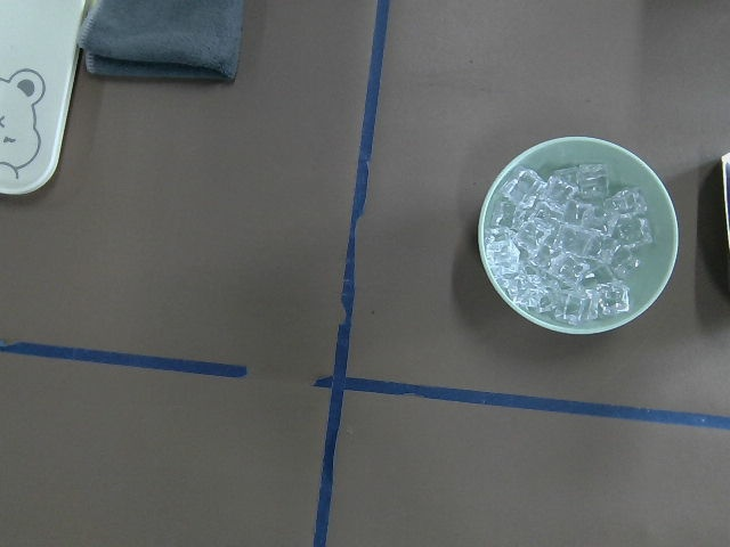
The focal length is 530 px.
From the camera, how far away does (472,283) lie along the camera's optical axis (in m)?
0.415

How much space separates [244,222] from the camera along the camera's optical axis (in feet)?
1.378

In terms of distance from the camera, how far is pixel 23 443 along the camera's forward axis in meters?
0.411

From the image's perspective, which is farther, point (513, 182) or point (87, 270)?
point (87, 270)

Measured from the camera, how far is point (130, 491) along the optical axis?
1.339ft

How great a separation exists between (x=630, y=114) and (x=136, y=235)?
0.407 metres

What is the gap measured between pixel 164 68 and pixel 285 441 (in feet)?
1.023

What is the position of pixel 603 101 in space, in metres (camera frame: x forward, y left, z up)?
(0.423, -0.191, 0.137)

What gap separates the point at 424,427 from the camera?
40.9cm

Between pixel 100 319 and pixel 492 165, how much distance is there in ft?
1.094

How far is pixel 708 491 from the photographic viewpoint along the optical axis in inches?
15.89

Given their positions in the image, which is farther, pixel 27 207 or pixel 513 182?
pixel 27 207

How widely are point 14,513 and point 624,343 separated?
0.494 m

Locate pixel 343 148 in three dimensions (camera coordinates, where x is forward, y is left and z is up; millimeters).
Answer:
(423, 18, 99)

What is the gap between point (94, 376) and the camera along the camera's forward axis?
0.414 metres

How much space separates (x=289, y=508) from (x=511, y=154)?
0.328 m

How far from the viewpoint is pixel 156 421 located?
411 millimetres

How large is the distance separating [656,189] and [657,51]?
0.140m

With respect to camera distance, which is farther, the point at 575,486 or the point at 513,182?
the point at 575,486

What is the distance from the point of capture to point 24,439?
411 millimetres

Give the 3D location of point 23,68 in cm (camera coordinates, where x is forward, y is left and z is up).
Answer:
(42.7, 27.9, 16.5)
